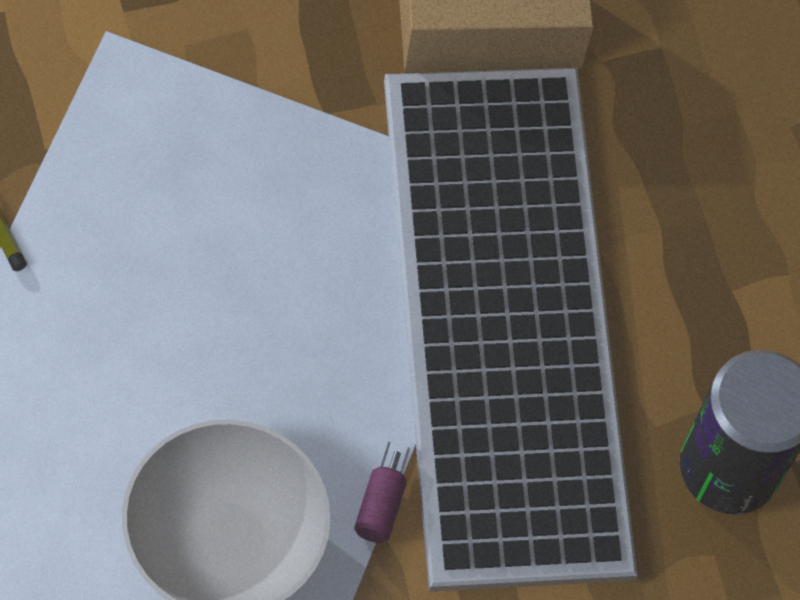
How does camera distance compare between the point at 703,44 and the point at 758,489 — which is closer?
the point at 758,489

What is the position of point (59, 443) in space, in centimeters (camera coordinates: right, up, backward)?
(-21.4, -9.0, -177.9)

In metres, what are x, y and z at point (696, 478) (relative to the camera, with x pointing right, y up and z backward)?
(0.186, -0.112, -1.774)

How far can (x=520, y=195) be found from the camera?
73.11 inches

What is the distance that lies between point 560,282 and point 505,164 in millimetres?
90

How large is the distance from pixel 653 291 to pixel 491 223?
0.116 m

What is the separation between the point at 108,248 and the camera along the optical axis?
1835 millimetres

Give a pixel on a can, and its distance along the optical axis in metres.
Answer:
[744, 433], 1.688 metres

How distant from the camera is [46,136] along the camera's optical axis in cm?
186.6

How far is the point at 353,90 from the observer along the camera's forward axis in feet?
6.226

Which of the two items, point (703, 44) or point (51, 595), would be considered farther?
point (703, 44)

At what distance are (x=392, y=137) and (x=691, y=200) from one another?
20.4 cm

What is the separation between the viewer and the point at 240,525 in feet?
5.783

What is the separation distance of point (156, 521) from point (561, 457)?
258 mm

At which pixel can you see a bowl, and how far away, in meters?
(225, 514), 1.765 meters

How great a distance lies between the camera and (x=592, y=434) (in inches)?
70.62

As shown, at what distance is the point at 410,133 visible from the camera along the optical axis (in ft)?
6.143

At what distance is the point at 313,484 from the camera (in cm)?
173.7

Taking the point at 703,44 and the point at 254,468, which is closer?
the point at 254,468
